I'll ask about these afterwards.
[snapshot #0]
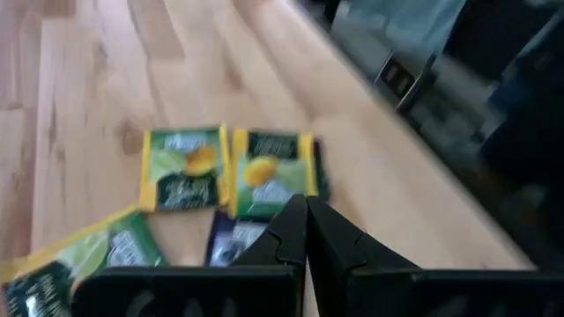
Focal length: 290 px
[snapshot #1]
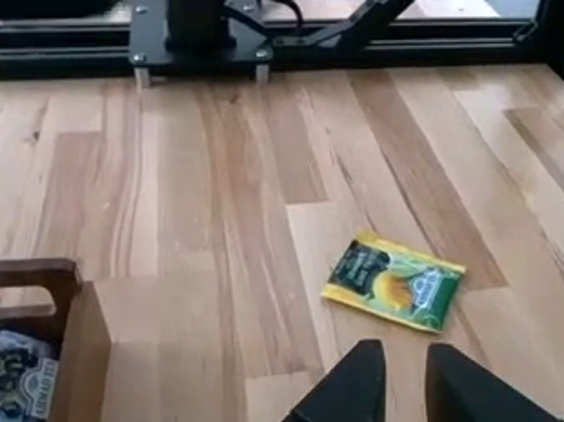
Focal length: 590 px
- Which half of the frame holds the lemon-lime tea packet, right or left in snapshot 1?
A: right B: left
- A
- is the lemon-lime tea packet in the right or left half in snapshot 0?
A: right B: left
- B
